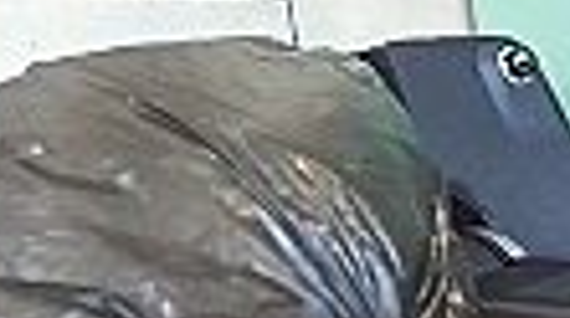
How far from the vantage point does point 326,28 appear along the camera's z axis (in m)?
0.90

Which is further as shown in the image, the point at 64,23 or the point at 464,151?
the point at 64,23

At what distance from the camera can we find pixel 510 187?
562 millimetres

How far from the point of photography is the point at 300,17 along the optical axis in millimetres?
881

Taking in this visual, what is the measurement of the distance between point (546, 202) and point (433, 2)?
22.37 inches

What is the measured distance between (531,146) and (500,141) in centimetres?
4.5

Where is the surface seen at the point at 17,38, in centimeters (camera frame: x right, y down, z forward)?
(-41.2, -18.6, 70.3)

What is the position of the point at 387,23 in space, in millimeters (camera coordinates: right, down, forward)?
(207, -276, 944)

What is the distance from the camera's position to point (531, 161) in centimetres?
58.5

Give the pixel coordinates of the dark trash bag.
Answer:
(151, 202)

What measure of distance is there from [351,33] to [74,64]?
2.495ft

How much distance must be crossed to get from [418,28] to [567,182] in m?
0.48

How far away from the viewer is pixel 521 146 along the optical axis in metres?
0.59

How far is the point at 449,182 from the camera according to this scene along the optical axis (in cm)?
53.9

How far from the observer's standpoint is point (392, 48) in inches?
22.86

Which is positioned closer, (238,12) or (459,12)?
(238,12)

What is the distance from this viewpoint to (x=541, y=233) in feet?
1.82
